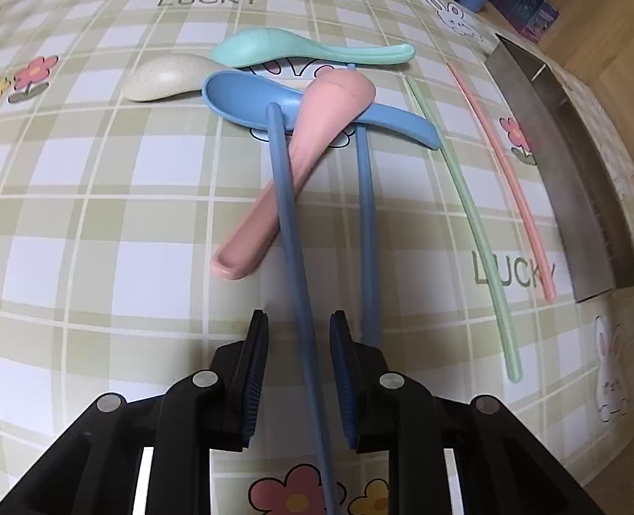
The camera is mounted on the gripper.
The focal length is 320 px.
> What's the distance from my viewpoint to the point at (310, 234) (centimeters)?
About 15.2 cm from the camera.
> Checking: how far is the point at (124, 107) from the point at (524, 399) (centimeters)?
Estimated: 29.7 cm.
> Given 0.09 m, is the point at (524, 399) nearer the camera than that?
no
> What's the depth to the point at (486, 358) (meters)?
The depth is 0.155 m.
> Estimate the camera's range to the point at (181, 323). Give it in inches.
Somewhere near 4.9 in.
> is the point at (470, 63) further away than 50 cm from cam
no
